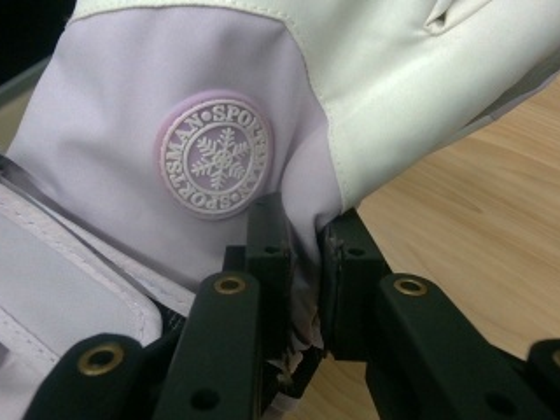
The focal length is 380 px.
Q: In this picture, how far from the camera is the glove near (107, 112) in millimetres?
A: The z-distance from the camera to the glove near (107, 112) is 85 millimetres.
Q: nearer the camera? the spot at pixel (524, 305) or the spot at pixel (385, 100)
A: Checking the spot at pixel (524, 305) against the spot at pixel (385, 100), the one with less depth is the spot at pixel (385, 100).
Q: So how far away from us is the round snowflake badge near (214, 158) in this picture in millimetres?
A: From the viewpoint of this photo, the round snowflake badge near (214, 158) is 89 millimetres away.
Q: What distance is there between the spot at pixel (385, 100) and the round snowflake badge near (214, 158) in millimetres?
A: From the spot at pixel (385, 100) to the round snowflake badge near (214, 158) it is 41 millimetres.
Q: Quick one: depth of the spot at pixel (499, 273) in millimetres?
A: The distance between the camera and the spot at pixel (499, 273) comes out to 260 millimetres.
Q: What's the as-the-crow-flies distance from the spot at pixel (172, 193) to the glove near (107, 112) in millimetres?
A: The real-world distance between the spot at pixel (172, 193) and the glove near (107, 112) is approximately 23 millimetres.
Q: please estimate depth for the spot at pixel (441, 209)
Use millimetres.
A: The spot at pixel (441, 209) sits 291 millimetres from the camera.
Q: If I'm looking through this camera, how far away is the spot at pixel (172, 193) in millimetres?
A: In camera coordinates, the spot at pixel (172, 193) has a depth of 90 millimetres.
